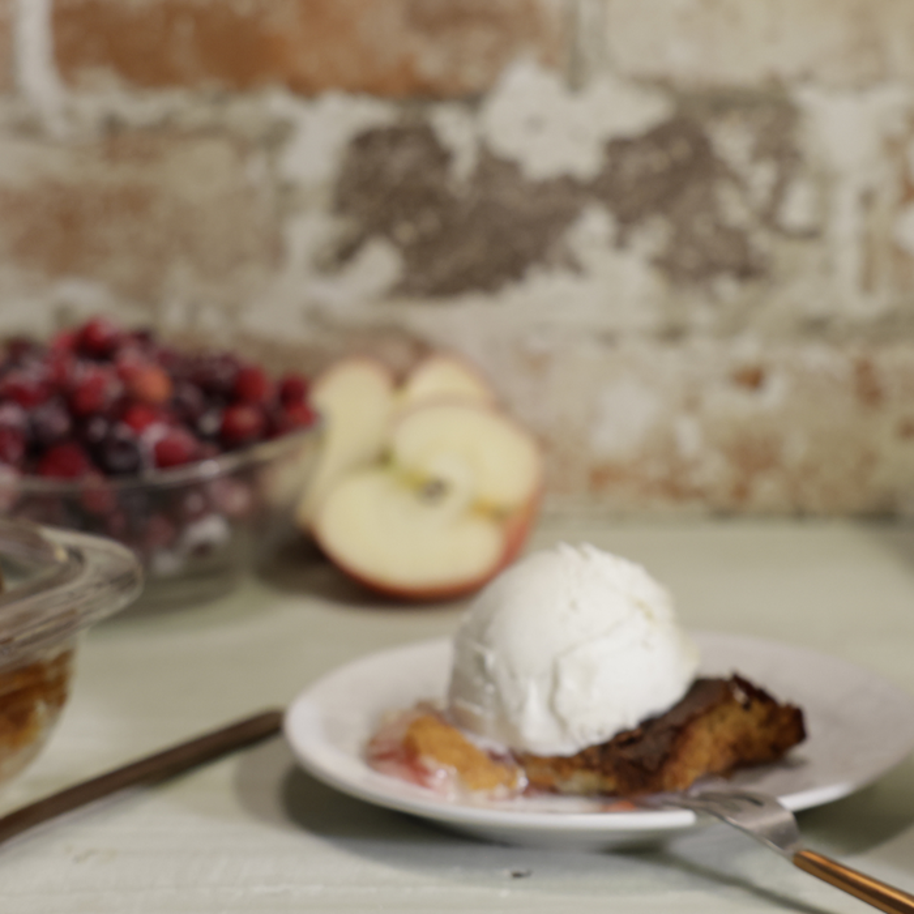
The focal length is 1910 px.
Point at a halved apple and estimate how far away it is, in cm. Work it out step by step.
Location: (435, 503)
Opposite edges: (338, 566), (534, 440)
Span in pixels = √((534 − 338)² + (566 − 440)²) = 233 px
True span ≈ 7.9 cm
Depth = focal length × true span ÷ span in pixels = 1910 × 7.9 ÷ 233 = 64.8 cm
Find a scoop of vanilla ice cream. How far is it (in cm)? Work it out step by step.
Location: (567, 653)
Opposite edges: (449, 690), (674, 622)
Span in pixels = √((674 − 449)² + (690 − 622)²) = 235 px
True span ≈ 5.9 cm
Depth = focal length × true span ÷ span in pixels = 1910 × 5.9 ÷ 235 = 48.0 cm
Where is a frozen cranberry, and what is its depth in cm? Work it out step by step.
Location: (64, 461)
Opposite edges: (38, 464), (89, 460)
Span in pixels = √((89 − 38)² + (464 − 460)²) = 51 px
True span ≈ 1.6 cm
Depth = focal length × true span ÷ span in pixels = 1910 × 1.6 ÷ 51 = 59.9 cm
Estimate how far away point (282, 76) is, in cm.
71.7
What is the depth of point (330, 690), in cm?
50.5
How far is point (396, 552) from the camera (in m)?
0.635
